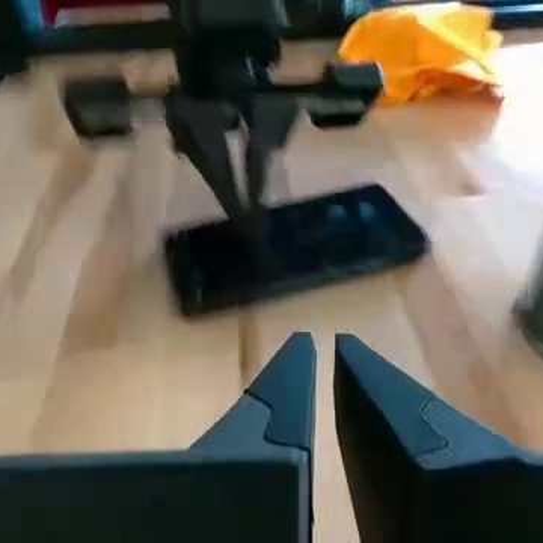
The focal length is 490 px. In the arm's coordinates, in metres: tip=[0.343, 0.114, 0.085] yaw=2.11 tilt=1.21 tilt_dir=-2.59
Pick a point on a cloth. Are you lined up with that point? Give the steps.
Cloth: at (432, 42)
Spot straight below the gripper: (327, 536)
Error right in the picture ~ 0.122 m
Error up in the picture ~ 0.419 m
Picture right, in the arm's axes = (cos(yaw), sin(yaw)) = (cos(2.11), sin(2.11)) = (-0.513, 0.858)
Picture up, in the arm's axes = (-sin(yaw), cos(yaw)) = (-0.858, -0.513)
Move = error right * picture right + error up * picture up = 0.122 * (-0.513, 0.858) + 0.419 * (-0.858, -0.513) = (-0.422, -0.110) m
New position = tip + move = (0.343, 0.114) + (-0.422, -0.110) = (-0.079, 0.004) m
Length of the move = sqrt((-0.422)**2 + (-0.110)**2) = 0.436 m
Lined up (within 0.02 m)? 0.436 >= 0.02, so no
